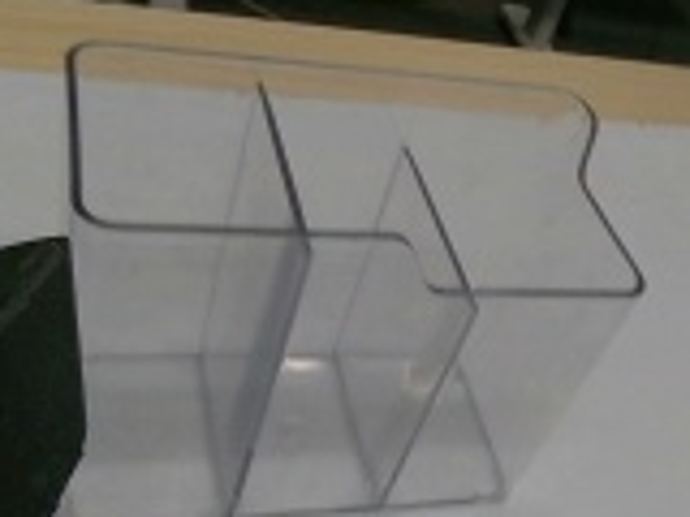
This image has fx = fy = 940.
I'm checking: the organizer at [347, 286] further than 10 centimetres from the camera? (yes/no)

Yes

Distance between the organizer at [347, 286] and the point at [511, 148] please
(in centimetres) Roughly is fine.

8 centimetres

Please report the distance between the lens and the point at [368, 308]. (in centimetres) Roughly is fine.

20 centimetres

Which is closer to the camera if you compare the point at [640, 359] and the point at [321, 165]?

The point at [321, 165]

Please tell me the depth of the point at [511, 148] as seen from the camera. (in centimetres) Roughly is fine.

24 centimetres

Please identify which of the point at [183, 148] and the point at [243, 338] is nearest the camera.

The point at [243, 338]

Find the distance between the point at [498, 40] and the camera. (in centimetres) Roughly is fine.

195 centimetres

